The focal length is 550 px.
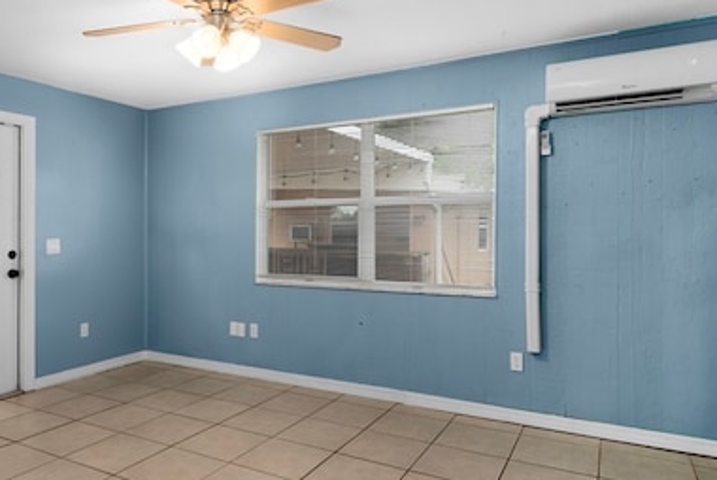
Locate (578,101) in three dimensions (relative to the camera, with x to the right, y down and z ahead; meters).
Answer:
(1.27, -0.82, 3.45)

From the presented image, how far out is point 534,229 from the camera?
3.65 meters

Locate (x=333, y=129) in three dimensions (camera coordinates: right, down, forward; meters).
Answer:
(-0.23, -0.89, 4.42)

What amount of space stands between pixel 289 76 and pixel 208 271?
1858mm

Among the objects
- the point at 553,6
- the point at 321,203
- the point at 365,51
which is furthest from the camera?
the point at 321,203

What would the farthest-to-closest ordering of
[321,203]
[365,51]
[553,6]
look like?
[321,203]
[365,51]
[553,6]

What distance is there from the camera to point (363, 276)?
4308mm

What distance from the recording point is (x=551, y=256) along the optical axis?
3686mm

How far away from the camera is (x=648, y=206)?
11.4 ft

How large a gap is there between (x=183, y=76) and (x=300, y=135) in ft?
3.49

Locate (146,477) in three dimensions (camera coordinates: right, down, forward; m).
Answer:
(-1.10, 1.22, 2.71)

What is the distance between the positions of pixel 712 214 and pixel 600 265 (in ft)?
2.02

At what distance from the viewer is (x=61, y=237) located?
4246 mm

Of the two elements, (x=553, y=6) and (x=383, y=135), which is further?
(x=383, y=135)

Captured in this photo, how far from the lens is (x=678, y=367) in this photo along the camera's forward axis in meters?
3.45

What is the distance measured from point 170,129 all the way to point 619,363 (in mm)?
4016

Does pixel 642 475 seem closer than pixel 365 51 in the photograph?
Yes

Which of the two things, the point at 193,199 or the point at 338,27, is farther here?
the point at 193,199

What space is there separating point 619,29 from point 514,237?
53.7 inches

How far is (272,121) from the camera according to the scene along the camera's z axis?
4.56 m

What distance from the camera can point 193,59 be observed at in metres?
2.46

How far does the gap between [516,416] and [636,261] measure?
4.01ft

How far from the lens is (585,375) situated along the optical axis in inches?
143
